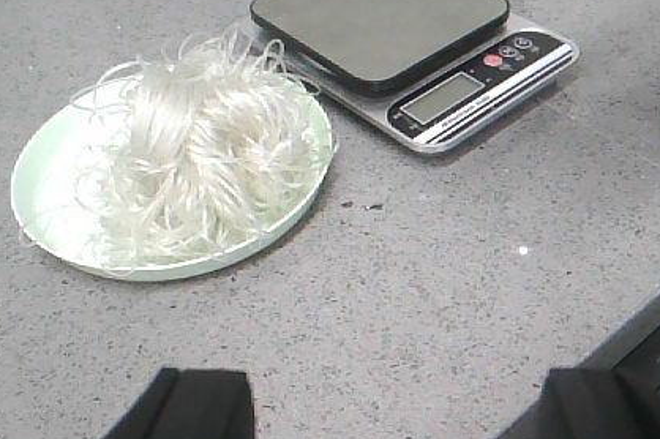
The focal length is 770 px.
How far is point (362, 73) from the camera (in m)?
0.47
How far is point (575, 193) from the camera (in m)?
0.44
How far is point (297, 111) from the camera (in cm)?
45.4
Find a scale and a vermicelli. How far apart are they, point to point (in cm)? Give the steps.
Scale: at (405, 43), depth ≈ 49.4 cm
Vermicelli: at (199, 146), depth ≈ 38.7 cm
Offset in the image plane ≈ 13.0 cm
Depth offset = 49.4 - 38.7 = 10.7 cm
Total distance = √(offset in the image plane² + depth offset²) = √(13.0² + 10.7²) = 16.8 cm
